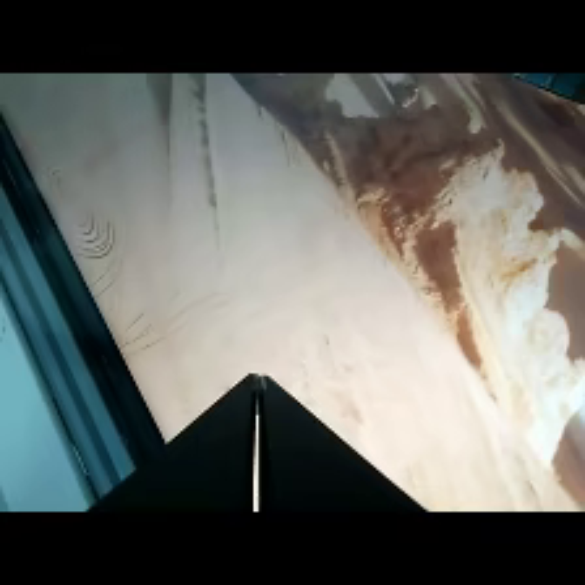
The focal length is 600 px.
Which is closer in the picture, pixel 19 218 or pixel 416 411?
pixel 416 411

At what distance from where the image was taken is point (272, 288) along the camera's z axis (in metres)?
0.505

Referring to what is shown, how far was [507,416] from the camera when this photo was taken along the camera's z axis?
0.422 m

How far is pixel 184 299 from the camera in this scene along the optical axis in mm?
524

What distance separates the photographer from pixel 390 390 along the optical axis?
1.474ft

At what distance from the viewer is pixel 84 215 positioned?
1.933ft

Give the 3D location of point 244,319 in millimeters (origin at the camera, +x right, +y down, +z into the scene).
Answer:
(-8, -4, 502)

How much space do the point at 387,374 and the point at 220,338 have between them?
0.461ft

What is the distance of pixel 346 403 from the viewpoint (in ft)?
1.490

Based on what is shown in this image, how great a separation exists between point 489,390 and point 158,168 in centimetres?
36.4

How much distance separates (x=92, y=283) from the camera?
0.557 m

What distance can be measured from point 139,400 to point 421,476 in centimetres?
23.2

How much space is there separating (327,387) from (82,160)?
35.3cm

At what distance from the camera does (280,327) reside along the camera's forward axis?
0.491 metres

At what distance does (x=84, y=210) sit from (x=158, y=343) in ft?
0.563

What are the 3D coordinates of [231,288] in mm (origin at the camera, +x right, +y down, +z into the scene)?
(-20, -31, 516)

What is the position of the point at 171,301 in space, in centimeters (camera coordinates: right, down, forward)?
(-7.3, -2.0, 52.7)

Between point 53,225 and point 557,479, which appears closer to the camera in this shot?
point 557,479

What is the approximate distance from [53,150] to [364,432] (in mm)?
436

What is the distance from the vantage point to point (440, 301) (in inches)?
18.30

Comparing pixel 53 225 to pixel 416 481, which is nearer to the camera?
pixel 416 481
